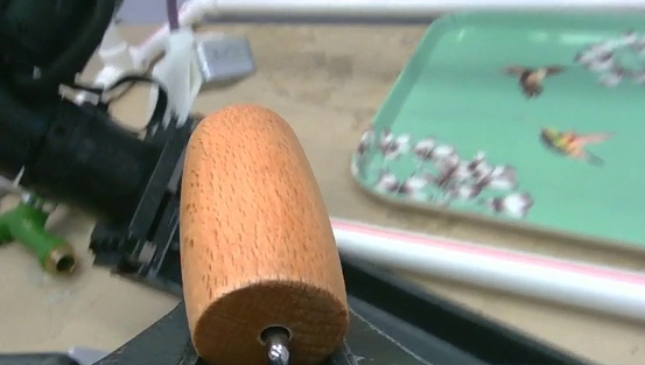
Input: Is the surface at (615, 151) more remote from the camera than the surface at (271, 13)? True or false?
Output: False
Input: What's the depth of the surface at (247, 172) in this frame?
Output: 98 millimeters
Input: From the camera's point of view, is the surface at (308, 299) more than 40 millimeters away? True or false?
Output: True
